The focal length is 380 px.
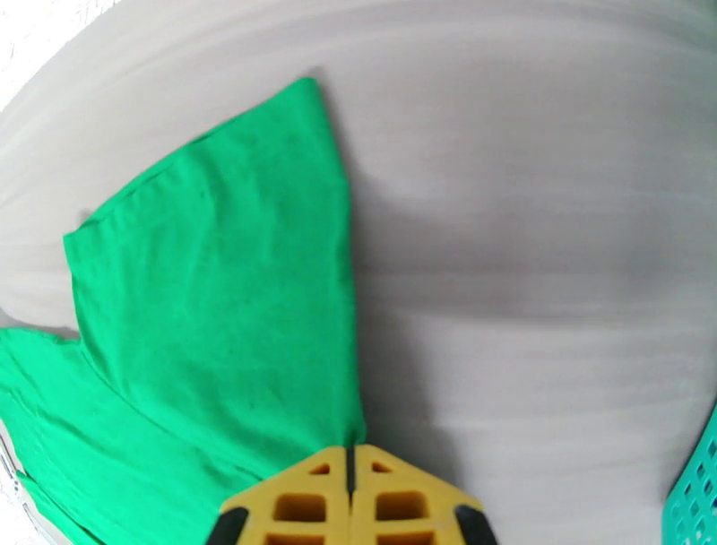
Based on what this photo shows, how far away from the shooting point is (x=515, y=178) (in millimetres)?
113

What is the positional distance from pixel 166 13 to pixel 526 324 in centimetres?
23.2

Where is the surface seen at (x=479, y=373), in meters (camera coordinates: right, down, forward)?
(0.042, 0.033, 0.123)

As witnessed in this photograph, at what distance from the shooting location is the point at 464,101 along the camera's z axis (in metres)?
0.114

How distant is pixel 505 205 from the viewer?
0.376 ft

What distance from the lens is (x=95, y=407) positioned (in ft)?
0.624

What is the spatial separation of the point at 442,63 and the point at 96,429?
0.951 ft

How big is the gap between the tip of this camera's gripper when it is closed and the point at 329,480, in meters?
0.020

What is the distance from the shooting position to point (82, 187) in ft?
0.572

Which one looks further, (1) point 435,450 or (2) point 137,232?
(2) point 137,232

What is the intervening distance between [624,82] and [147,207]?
20.5 cm

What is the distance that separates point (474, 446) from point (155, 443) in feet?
0.548

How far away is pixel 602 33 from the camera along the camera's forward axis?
0.306ft

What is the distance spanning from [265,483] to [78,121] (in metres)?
0.241

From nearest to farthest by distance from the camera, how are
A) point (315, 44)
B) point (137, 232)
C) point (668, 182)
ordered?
point (668, 182) < point (315, 44) < point (137, 232)

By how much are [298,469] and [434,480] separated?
0.030 metres

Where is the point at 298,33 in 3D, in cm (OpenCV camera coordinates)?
(-2.4, -9.8, 12.7)

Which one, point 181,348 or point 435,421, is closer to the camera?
point 435,421

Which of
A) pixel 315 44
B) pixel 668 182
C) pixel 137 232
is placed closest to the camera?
pixel 668 182

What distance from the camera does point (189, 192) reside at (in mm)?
142

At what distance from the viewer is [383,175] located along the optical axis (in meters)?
0.125

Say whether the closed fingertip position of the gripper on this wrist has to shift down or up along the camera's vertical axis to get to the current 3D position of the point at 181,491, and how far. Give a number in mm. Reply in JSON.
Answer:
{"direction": "down", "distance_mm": 74}

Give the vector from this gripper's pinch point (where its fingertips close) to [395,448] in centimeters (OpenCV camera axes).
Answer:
(1.3, 1.8, 4.5)

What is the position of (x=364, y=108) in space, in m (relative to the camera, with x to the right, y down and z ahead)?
(0.003, -0.060, 0.124)

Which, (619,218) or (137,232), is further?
(137,232)

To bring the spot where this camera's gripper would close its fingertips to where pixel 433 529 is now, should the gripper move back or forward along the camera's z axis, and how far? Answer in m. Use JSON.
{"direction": "back", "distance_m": 0.035}

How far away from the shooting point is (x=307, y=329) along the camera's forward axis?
137 millimetres
